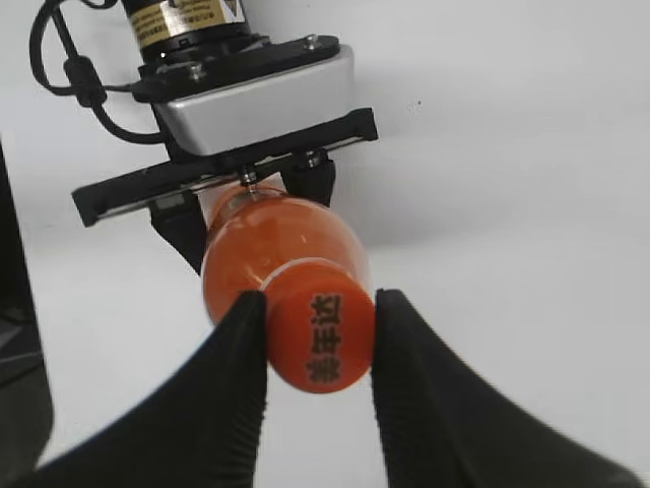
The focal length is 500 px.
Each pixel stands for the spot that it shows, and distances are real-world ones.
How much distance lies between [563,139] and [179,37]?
295 millimetres

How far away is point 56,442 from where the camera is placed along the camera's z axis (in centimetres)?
34.4

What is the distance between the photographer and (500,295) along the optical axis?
390mm

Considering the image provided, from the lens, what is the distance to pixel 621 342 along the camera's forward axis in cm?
41.4

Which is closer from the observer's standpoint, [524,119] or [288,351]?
[288,351]

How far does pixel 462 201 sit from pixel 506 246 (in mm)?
51

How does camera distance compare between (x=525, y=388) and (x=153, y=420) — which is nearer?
(x=153, y=420)

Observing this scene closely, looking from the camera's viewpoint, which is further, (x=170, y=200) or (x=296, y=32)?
(x=296, y=32)

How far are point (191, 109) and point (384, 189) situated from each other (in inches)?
8.37

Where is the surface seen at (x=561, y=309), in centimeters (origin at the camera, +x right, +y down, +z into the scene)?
(18.7, 6.7, 40.1)

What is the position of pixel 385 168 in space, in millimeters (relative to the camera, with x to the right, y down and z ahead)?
(42, -42, 364)

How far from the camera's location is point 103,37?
1.043 feet

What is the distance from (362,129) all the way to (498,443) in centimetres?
22.8

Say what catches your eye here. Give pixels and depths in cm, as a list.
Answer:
- cap (319, 339): 11.4 cm

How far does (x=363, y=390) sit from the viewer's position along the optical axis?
1.243ft

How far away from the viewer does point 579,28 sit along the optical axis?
378 mm

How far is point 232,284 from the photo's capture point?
15.3 centimetres

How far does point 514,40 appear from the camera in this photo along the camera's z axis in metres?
0.370
